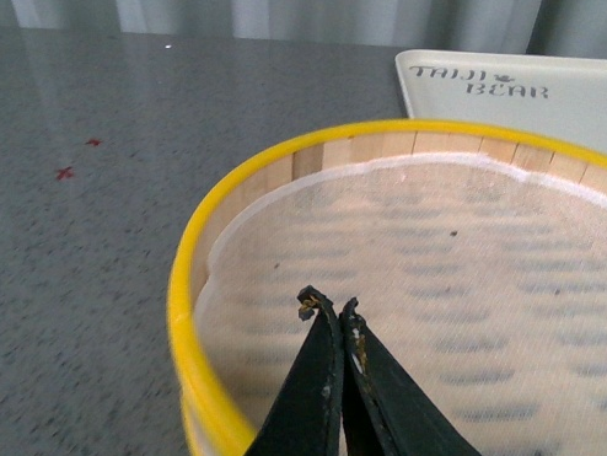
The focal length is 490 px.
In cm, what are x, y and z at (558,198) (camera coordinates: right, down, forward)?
(13.1, -1.5, 25.6)

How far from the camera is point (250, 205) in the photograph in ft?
0.721

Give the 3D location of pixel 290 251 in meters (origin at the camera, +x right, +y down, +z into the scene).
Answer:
(-0.006, 0.011, 0.226)

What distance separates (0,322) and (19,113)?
26.8cm

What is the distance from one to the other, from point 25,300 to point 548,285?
0.243 m

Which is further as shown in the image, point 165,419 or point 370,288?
point 370,288

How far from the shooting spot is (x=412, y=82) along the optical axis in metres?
0.514

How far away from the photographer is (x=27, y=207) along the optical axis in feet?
0.977

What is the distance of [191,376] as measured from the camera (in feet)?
0.406

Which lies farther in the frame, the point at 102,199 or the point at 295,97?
the point at 295,97

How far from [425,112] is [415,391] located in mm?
402

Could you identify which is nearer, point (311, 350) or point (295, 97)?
point (311, 350)

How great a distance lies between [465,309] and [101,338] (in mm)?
158

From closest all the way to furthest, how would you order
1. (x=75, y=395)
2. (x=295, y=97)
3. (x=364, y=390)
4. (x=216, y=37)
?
1. (x=364, y=390)
2. (x=75, y=395)
3. (x=295, y=97)
4. (x=216, y=37)

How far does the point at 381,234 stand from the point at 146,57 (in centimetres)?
44.2

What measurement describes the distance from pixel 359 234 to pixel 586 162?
0.118m

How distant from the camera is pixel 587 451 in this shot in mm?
154

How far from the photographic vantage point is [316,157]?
0.249 m

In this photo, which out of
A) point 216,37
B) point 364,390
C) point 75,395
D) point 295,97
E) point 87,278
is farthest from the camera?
point 216,37

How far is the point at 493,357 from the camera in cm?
18.4

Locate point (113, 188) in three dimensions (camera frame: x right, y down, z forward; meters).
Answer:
(-0.126, -0.026, 0.321)

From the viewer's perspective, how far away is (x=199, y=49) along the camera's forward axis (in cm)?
59.8

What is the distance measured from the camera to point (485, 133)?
26.2 centimetres
